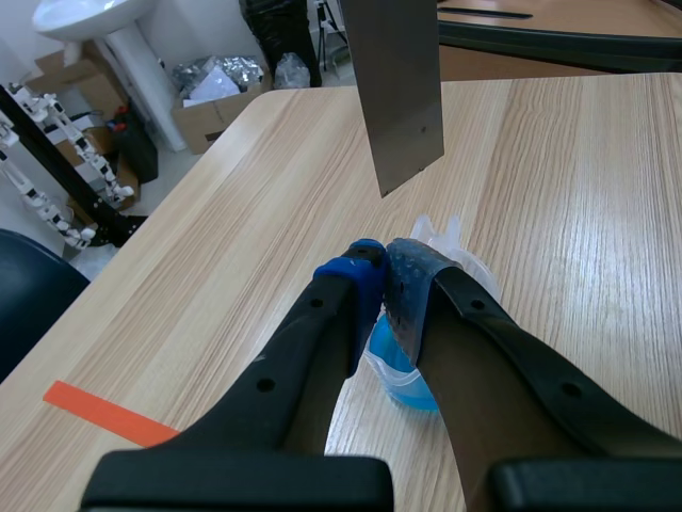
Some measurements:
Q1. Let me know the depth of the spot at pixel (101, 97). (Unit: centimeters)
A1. 209.6 cm

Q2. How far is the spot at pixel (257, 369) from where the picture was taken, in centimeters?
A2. 7.6 cm

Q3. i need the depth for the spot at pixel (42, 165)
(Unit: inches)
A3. 66.2 in

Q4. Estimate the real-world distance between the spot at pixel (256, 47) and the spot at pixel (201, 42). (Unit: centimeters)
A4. 29.6 cm

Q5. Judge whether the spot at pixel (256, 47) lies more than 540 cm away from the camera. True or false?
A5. False

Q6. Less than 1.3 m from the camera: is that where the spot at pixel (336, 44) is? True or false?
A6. False

